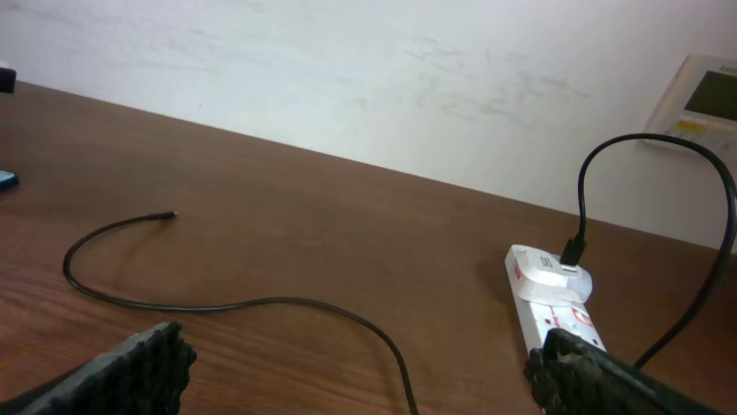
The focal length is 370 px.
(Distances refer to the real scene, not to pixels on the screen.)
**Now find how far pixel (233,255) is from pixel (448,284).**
Approx. 8.8in

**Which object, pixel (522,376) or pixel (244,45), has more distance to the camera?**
Pixel (244,45)

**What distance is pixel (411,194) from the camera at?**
Approx. 22.3in

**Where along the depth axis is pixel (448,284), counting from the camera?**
Approx. 15.6in

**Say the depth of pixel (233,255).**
Approx. 14.5in

